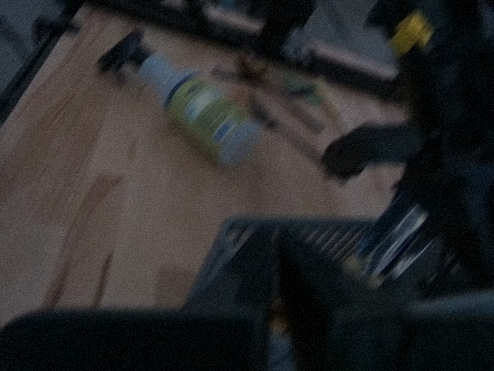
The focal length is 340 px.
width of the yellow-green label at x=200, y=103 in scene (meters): 0.06
